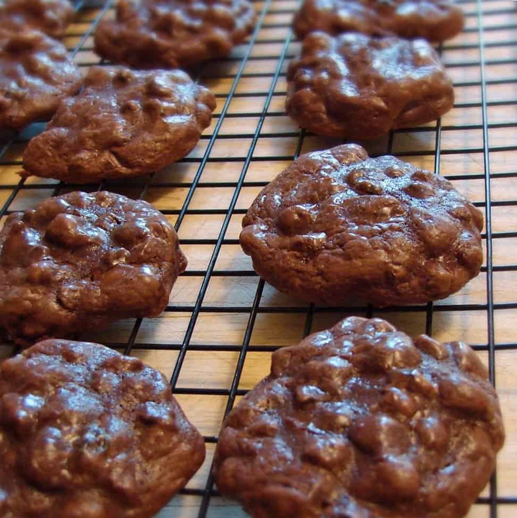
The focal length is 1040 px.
From the camera's point of view, is the spot at pixel (504, 385) more than 500 mm away? -> no
What is the distance between the camera and the chocolate cookie at (361, 231)? -> 314 mm
please estimate depth for the spot at pixel (180, 223) -> 362 mm
For this image, determine the depth of the spot at pixel (298, 444). -> 272 mm
Report the depth value at the spot at pixel (56, 155). -> 366 mm
